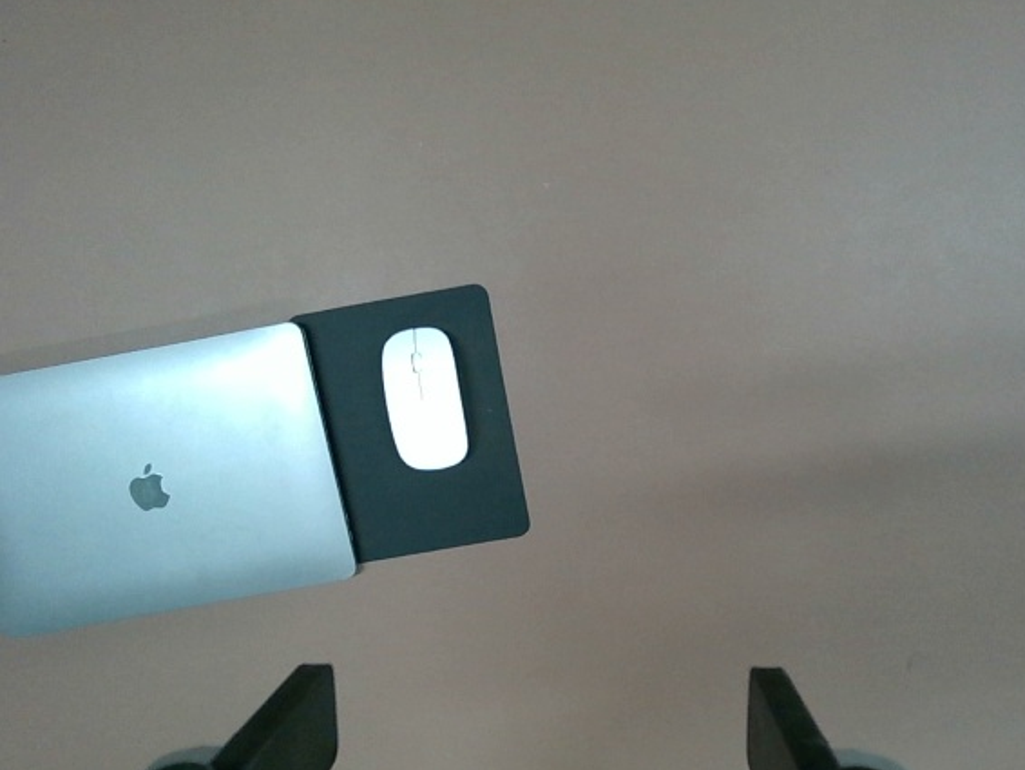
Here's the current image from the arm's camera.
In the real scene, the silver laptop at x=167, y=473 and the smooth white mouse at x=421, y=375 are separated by 22 cm, point to point.
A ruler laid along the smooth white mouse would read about 11 cm.
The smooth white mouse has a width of 6 cm.
